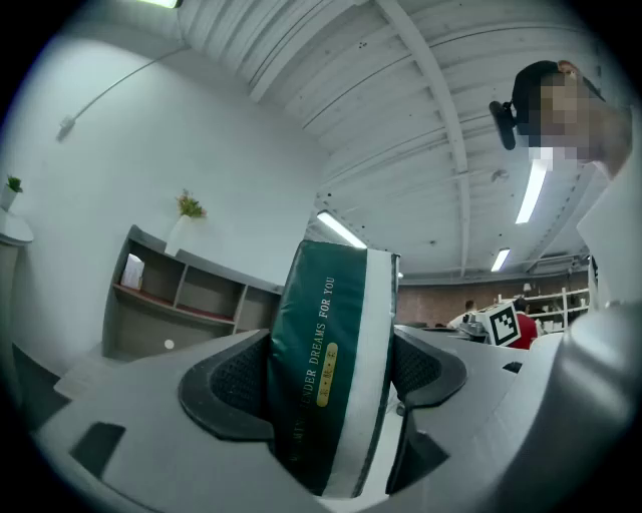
How far is the point at (384, 132) from where the picture was taken?
a: 61.5 cm
b: 118.8 cm
Answer: b
Is the point at (272, 121) located more distant from the camera compared to the pack near (330, 366)?
a: No
b: Yes
Answer: b
Depth to the point at (320, 124), please.
a: 241.0 cm
b: 912.3 cm
c: 468.9 cm
d: 123.9 cm
Answer: d
Which is further off, the point at (453, 164) or the point at (390, 193)?
a: the point at (453, 164)
b: the point at (390, 193)
Answer: b
Guess how far the point at (437, 150) is from the lens.
a: 387.3 cm
b: 173.8 cm
c: 116.5 cm
d: 259.5 cm
Answer: c
How far back from the lens is the point at (224, 362)?
a: 5.6 cm
b: 3.9 cm
Answer: a
